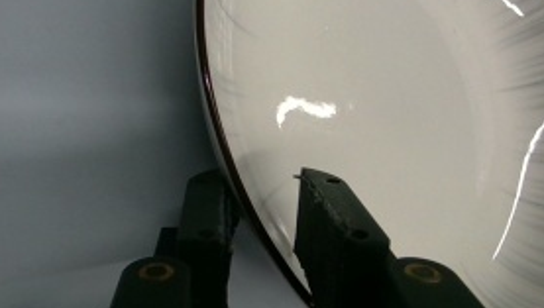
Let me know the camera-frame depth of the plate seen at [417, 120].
6.4 inches
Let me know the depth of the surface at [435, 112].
6.7 inches
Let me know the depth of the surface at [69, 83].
3.9 inches
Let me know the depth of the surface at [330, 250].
3.0 inches
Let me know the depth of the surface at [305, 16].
5.7 inches
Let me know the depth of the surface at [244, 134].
4.3 inches
